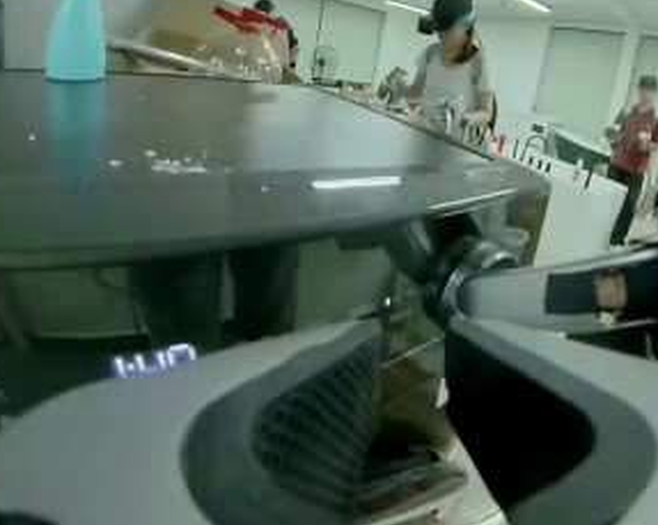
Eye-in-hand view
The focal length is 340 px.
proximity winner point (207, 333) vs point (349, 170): point (207, 333)
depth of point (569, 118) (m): 3.99
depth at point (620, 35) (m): 3.03
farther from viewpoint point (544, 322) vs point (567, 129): point (567, 129)
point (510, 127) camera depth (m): 4.49
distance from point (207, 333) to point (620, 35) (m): 5.89
